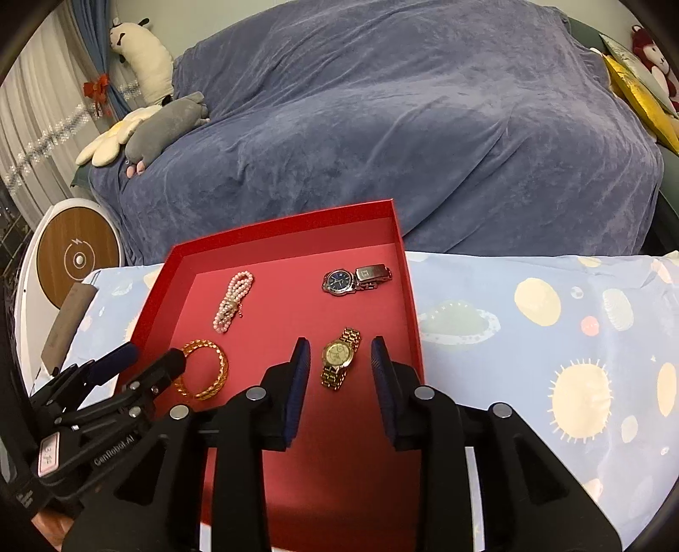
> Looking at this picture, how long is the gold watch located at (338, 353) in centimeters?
4.5 cm.
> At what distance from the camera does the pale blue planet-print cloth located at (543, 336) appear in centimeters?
15.3 cm.
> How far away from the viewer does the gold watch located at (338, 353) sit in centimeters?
17.2 cm.
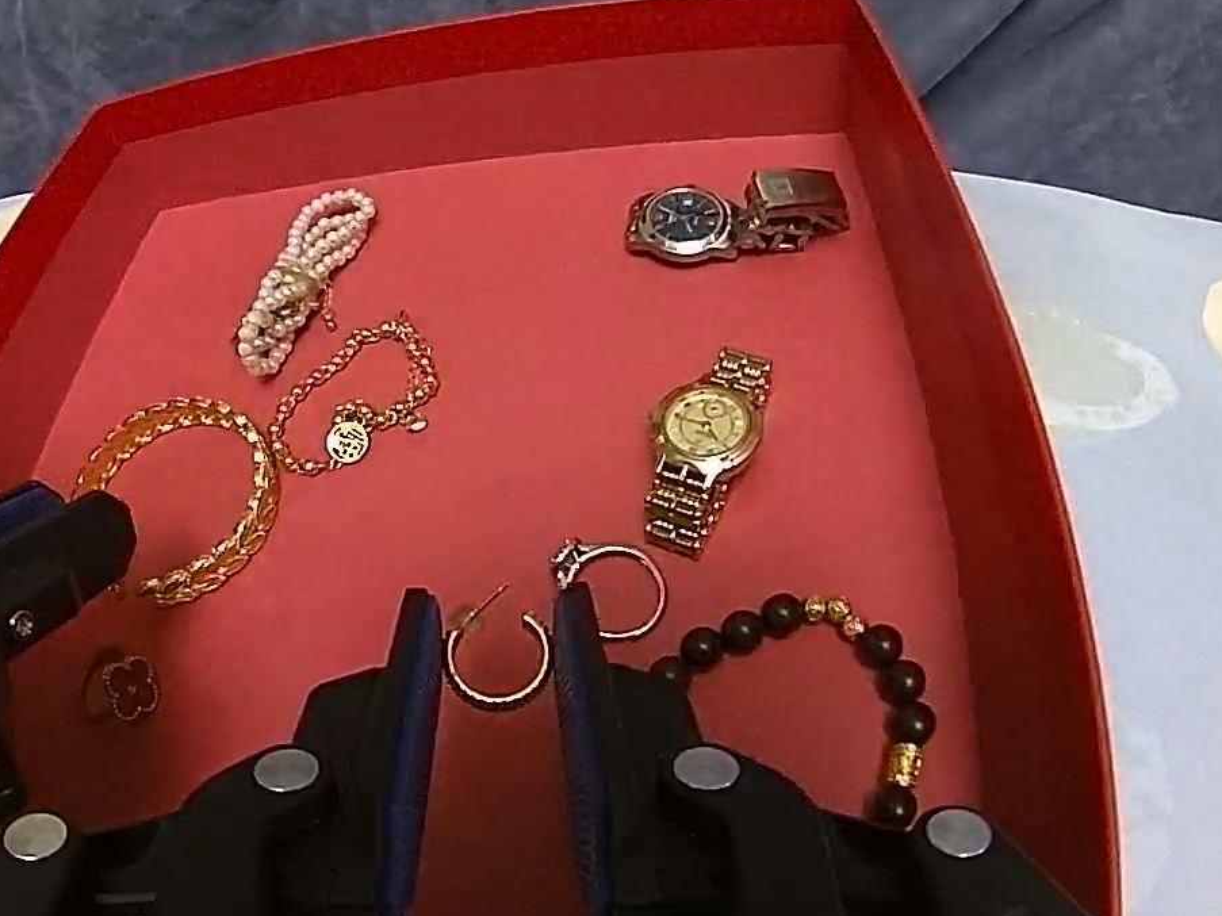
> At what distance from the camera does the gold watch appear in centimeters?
16.1 cm.
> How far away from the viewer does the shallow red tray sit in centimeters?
24.3 cm.
